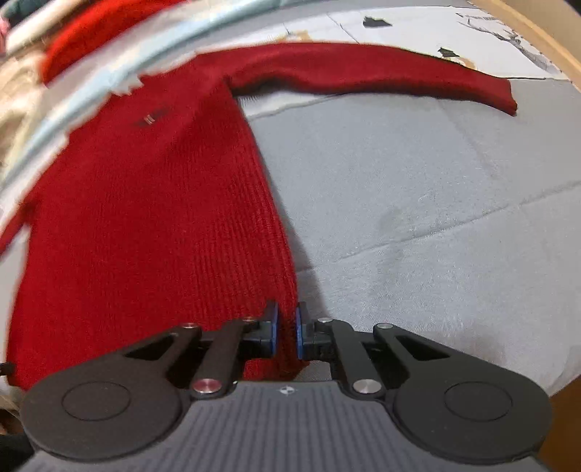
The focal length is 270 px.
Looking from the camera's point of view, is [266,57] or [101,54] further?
[101,54]

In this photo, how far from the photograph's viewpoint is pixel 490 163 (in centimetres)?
22.7

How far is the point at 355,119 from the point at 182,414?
0.32m

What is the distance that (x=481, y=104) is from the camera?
0.26 metres

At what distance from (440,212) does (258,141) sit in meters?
0.21

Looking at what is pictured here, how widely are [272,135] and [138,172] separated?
16.9 centimetres

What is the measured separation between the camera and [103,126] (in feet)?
1.24

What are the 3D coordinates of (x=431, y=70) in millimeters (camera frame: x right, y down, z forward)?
(195, -233, 271)

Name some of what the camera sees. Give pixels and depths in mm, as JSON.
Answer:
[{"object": "small dark label", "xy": [152, 117], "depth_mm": 362}, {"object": "printed white cloth", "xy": [417, 28], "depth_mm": 359}]

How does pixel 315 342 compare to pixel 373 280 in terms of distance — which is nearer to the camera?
pixel 315 342

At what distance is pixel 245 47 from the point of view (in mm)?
386

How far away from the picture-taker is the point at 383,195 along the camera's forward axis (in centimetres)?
24.2

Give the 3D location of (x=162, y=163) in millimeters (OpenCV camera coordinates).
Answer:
(-144, -94, 284)

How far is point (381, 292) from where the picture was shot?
0.21 meters

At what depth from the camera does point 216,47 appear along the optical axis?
46.2 cm

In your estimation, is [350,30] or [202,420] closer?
[202,420]

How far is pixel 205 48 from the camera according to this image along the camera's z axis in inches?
18.79

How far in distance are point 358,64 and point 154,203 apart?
12.13 inches
